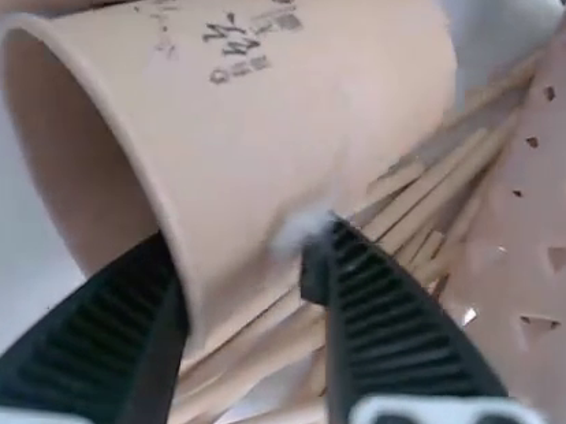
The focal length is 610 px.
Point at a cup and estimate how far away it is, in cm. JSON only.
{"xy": [246, 89], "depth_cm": 11.0}
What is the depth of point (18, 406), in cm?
8.3
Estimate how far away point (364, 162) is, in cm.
13.1
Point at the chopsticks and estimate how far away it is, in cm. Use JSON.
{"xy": [410, 199], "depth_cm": 18.5}
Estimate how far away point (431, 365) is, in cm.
9.0
